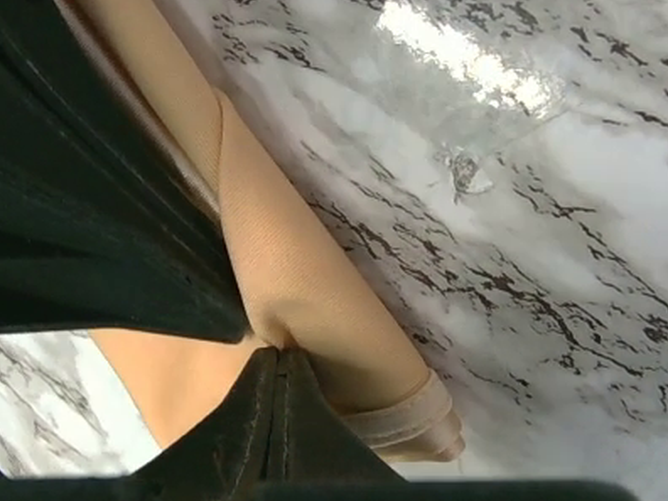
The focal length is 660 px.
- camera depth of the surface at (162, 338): 170 millimeters
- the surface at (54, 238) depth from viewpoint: 118 millimeters
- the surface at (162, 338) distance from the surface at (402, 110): 89 millimeters
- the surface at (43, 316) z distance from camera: 134 millimeters
